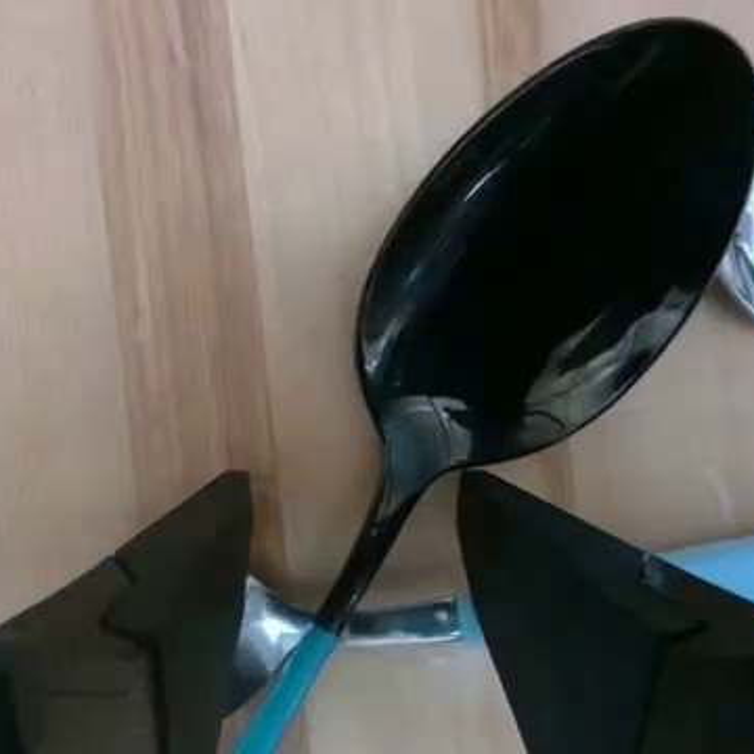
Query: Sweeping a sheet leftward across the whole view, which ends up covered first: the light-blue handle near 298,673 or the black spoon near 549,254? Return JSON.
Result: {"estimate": "the black spoon"}
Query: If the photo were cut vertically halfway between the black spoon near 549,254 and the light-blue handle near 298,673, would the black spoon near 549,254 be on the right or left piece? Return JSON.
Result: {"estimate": "right"}
